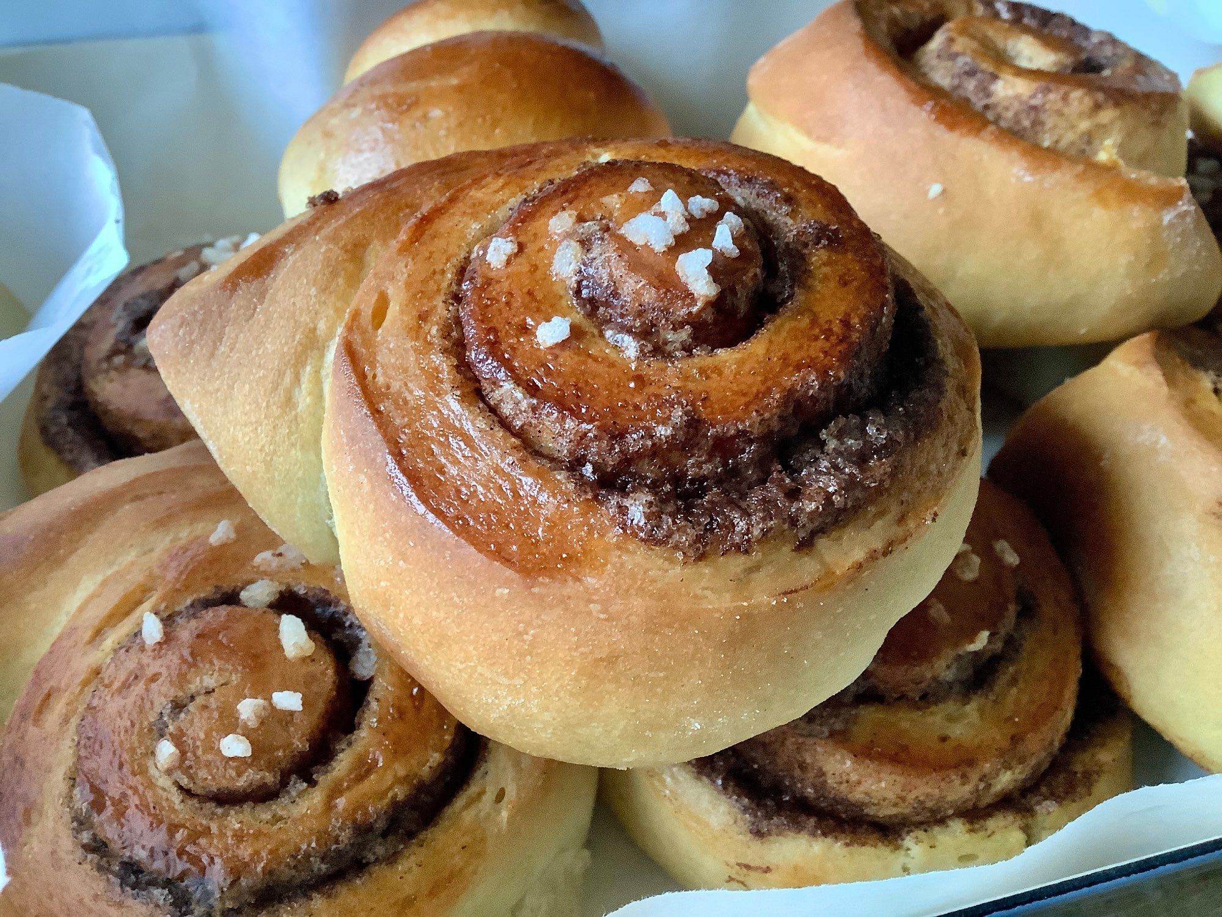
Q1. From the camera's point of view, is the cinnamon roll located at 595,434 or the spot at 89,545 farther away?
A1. the spot at 89,545

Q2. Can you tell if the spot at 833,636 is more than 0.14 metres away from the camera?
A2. yes

